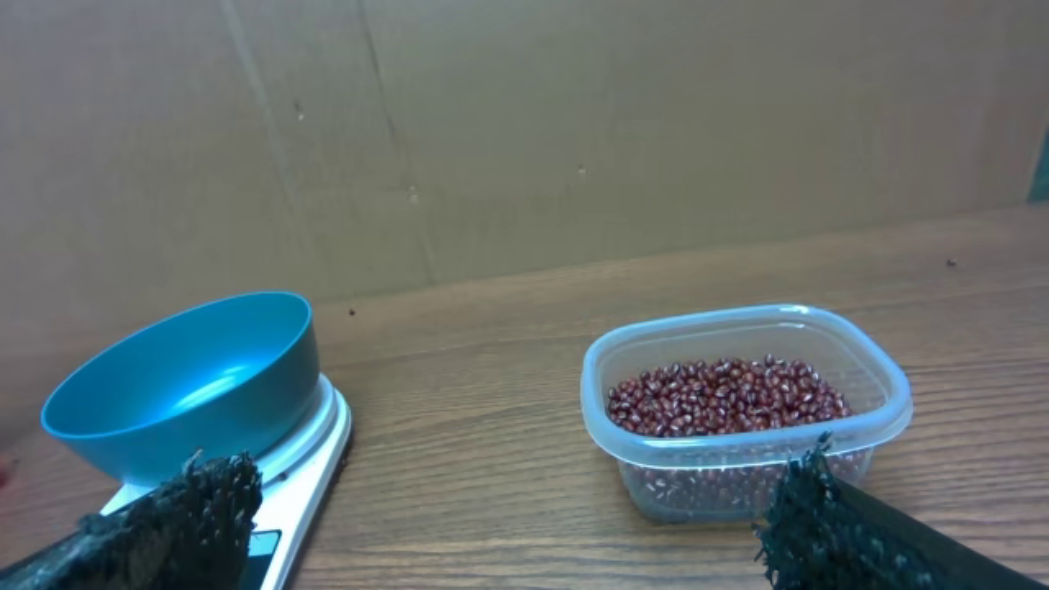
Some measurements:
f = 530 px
Prompt: Tell me if the bowl @ (697, 477) is wider than 30 cm. Write 1 for yes and 0 for no.
Response: 0

Prompt: I'd like the distance from the camera to the bowl @ (697, 477).
Response: Approximately 25.5 cm

Prompt: Camera distance of the white scale?
Response: Approximately 35.4 cm

